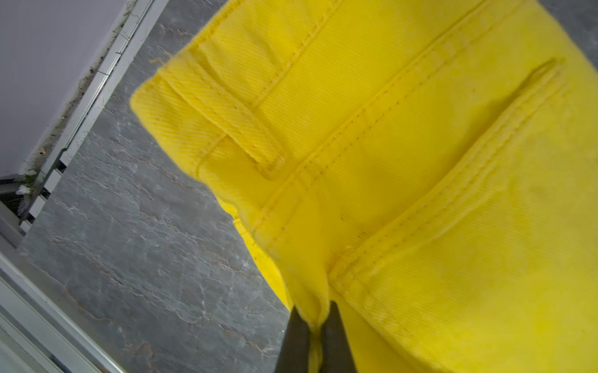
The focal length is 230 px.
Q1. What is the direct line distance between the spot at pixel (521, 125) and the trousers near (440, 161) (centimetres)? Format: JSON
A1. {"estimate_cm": 3.8}

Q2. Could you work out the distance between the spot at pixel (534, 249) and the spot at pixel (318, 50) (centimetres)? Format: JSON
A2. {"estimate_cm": 13.1}

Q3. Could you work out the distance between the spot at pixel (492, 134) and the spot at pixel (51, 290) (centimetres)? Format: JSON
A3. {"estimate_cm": 32.9}

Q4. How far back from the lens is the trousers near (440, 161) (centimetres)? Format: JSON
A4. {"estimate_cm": 10.7}

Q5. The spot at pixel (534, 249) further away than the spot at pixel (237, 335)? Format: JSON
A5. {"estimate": false}

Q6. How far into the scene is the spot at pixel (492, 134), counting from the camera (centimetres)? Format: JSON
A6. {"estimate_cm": 10.3}

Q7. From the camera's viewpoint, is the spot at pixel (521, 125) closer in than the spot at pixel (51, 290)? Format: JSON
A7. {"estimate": true}

